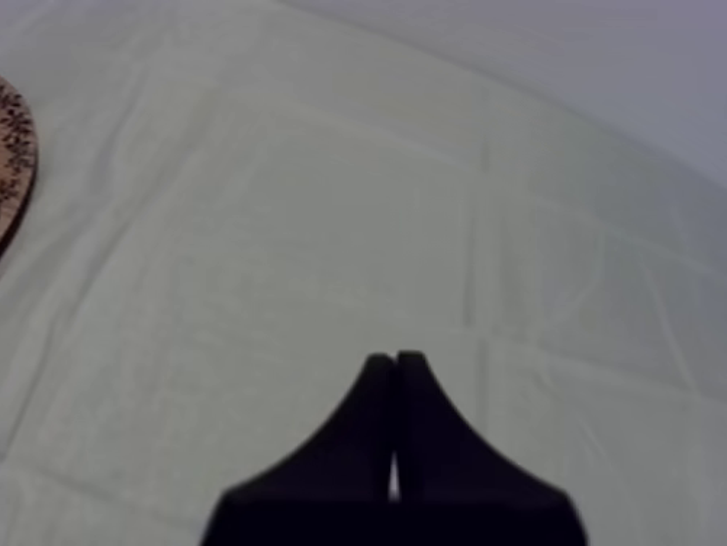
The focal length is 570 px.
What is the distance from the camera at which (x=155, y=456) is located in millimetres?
255

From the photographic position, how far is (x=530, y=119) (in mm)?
556

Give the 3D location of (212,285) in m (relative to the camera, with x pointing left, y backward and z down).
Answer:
(0.091, -0.334, 0.007)

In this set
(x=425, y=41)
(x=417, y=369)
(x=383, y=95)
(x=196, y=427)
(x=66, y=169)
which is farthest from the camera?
(x=425, y=41)

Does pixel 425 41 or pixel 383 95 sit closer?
pixel 383 95

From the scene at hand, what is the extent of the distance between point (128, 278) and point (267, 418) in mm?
126

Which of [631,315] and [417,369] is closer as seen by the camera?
[417,369]

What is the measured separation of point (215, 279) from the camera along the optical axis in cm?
33.7

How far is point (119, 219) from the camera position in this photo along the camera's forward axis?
0.352 m

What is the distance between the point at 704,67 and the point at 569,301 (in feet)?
1.195

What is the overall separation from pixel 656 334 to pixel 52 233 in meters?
0.438

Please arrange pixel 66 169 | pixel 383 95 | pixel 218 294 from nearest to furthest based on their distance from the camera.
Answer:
1. pixel 218 294
2. pixel 66 169
3. pixel 383 95

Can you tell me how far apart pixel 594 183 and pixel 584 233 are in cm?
8.6

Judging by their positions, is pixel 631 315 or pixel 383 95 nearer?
pixel 631 315

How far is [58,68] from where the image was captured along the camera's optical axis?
0.448 metres

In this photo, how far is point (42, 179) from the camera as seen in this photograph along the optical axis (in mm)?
364

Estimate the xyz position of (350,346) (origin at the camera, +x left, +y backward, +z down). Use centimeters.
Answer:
(0.8, -32.2, 4.2)

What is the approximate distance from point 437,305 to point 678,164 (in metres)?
0.432

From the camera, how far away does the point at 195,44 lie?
0.506 meters

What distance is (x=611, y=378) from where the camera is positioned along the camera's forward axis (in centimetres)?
34.3

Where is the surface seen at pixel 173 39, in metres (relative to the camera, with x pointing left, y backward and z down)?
(0.193, -0.505, -0.229)

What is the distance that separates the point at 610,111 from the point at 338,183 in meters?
0.362

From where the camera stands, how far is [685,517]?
273 mm
